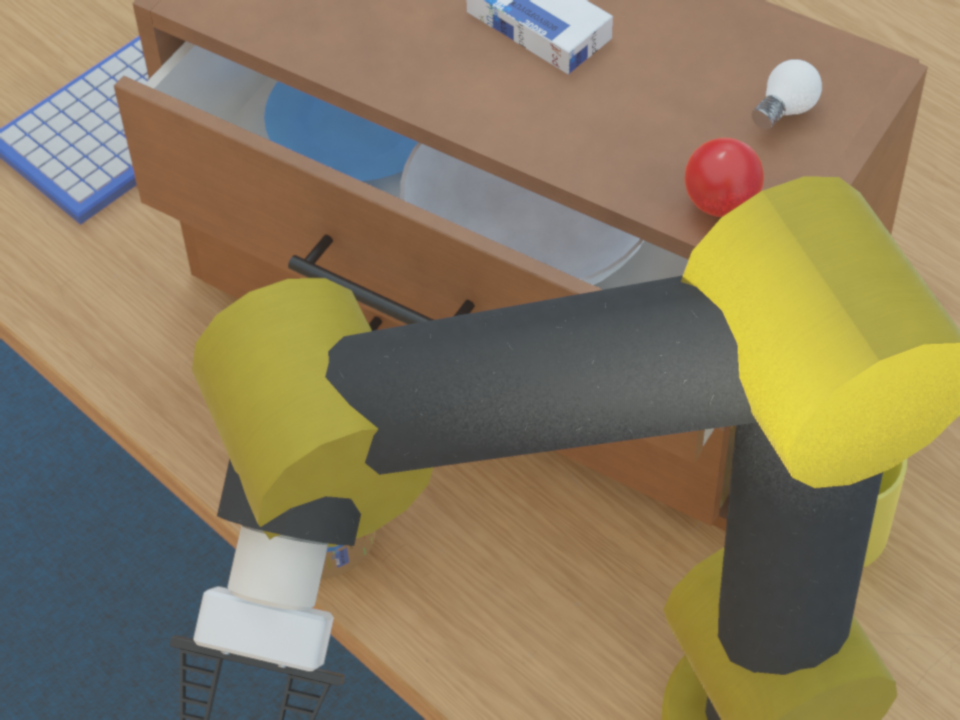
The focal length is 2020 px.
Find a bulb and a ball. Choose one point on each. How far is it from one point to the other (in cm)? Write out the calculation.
Bulb: pixel (788, 93), depth ~ 133.1 cm
Ball: pixel (723, 176), depth ~ 126.7 cm
Gap across the image ~ 7.9 cm
Depth gap = 133.1 - 126.7 = 6.4 cm
Total distance = sqrt(gap across the image**2 + depth gap**2) = sqrt(7.9**2 + 6.4**2) = 10.2 cm
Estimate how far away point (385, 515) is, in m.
1.196
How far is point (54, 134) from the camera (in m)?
1.756
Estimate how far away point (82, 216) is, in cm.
170.9
